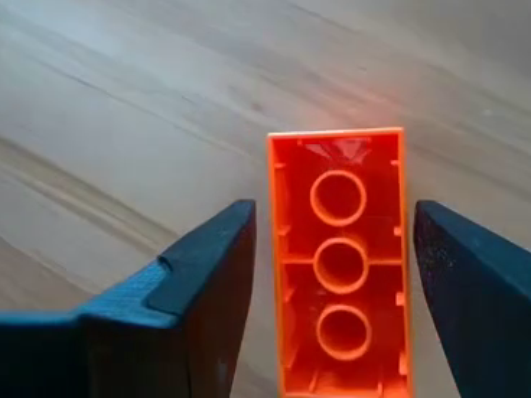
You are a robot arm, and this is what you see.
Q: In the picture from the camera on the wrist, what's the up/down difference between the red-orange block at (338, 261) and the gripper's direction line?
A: Down: 12 mm
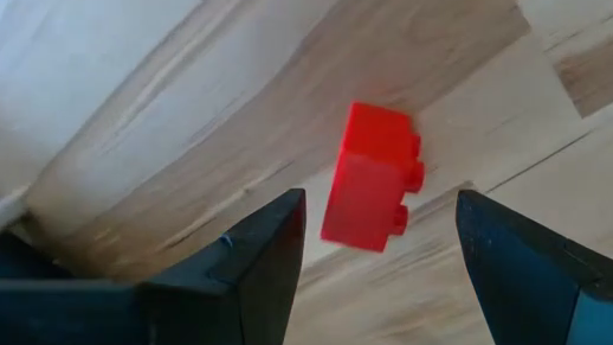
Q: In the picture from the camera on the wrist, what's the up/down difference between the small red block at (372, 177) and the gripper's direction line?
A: Up: 12 mm
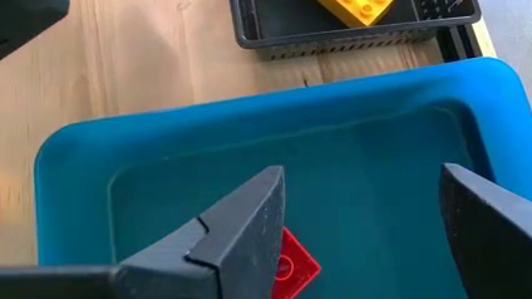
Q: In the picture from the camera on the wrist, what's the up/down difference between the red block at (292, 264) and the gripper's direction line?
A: Down: 106 mm
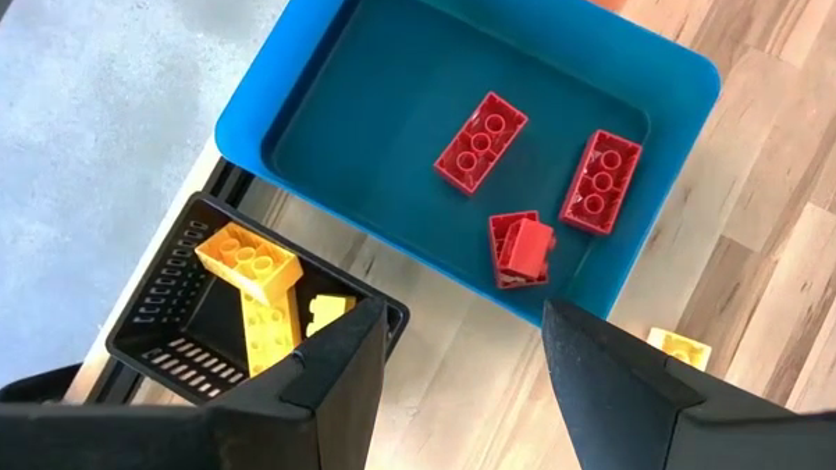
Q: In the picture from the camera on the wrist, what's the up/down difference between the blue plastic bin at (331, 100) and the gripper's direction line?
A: Up: 40 mm
